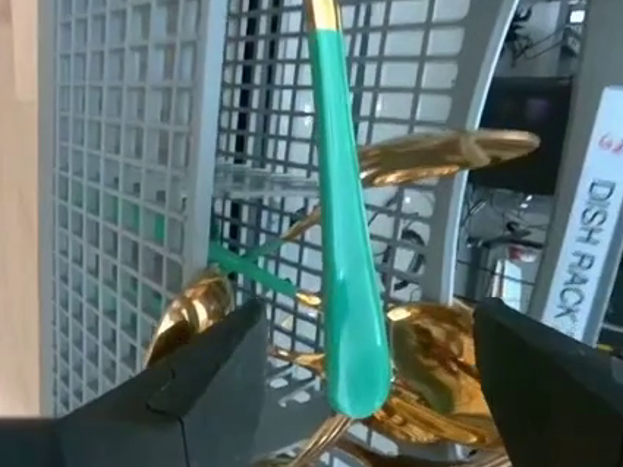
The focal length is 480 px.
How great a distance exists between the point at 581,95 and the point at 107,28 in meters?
0.139

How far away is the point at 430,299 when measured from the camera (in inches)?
6.54

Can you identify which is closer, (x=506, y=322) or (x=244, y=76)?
(x=506, y=322)

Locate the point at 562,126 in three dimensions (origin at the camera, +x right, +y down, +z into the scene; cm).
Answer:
(100.5, -42.9, 186.3)

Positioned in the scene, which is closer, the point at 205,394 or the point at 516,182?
the point at 205,394

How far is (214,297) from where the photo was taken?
11.4cm

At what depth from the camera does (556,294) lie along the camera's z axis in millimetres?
136

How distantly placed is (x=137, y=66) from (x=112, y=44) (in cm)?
1.9

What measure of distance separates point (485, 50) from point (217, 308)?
0.374 ft

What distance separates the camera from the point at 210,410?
0.066m

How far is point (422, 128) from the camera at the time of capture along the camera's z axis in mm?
162

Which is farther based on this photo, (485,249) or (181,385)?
(485,249)

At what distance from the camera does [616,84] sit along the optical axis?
126 millimetres

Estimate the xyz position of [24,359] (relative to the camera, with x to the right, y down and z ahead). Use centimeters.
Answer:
(-13.1, 5.7, 21.5)

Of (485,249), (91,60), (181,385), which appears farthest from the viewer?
(485,249)

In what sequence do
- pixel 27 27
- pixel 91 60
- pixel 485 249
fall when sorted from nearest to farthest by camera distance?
pixel 91 60
pixel 27 27
pixel 485 249

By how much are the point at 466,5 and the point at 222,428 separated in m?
0.144

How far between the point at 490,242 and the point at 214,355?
8.744ft

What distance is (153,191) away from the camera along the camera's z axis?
0.412 feet

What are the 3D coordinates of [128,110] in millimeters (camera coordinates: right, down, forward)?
(-52, -35, 134)

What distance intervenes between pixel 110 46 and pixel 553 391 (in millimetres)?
144

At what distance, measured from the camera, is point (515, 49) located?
239.7cm

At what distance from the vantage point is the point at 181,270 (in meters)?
0.117
